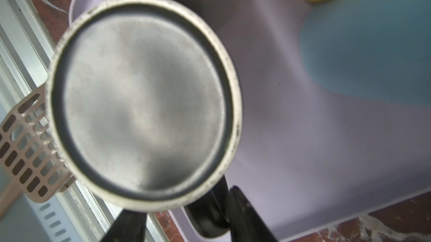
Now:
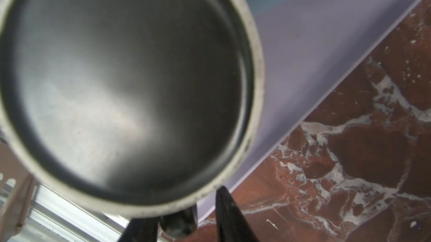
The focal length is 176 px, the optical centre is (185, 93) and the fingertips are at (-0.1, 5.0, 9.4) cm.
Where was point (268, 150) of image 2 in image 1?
[319, 226]
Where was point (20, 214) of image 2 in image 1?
[70, 177]
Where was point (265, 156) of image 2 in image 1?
[314, 231]
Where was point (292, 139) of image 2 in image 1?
[345, 224]
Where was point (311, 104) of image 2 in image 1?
[382, 201]
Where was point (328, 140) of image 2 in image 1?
out of view
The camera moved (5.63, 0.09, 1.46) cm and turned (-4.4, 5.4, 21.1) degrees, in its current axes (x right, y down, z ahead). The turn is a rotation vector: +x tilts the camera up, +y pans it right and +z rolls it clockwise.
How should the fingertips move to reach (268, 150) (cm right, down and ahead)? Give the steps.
Match in image 1: (319, 226)
Lens distortion: small
Corrected for the turn = (319, 226) rotated by (4.4, -5.4, -21.1) degrees = (321, 151)
Parallax in x = 321 - 268 = 53 px
Pixels from centre = 321 - 185 = 136 px
Depth = (focal length × move right - pixels from centre × move ahead) / parallax = (176 × 5.63 - 136 × 1.46) / 53 = (990.88 - 198.56) / 53 = 792.32 / 53 = 14.9 cm
Right of the camera ≈ 7.0 cm
Down from the camera ≈ 4.6 cm
Offset = (right, down, depth) - fingertips = (7.0, 4.6, 14.9) - (-0.1, 5.0, 9.4) = (7.1, -0.4, 5.5) cm
Between the fingers? no
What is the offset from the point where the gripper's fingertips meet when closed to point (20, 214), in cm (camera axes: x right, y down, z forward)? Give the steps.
Match in image 1: (70, 177)
Lens distortion: small
Corrected for the turn = (70, 177) rotated by (4.4, -5.4, -21.1) degrees = (88, 204)
Parallax in x = 88 - 20 = 68 px
Pixels from centre = 88 - 185 = -97 px
Depth = (focal length × move right - pixels from centre × move ahead) / parallax = (176 × 5.63 - (-97) × 1.46) / 68 = (990.88 - (-141.62)) / 68 = 1132.5 / 68 = 16.7 cm
Right of the camera ≈ -15.7 cm
Down from the camera ≈ 10.9 cm
Offset = (right, down, depth) - fingertips = (-15.7, 10.9, 16.7) - (-0.1, 5.0, 9.4) = (-15.6, 5.9, 7.3) cm
Between the fingers? no
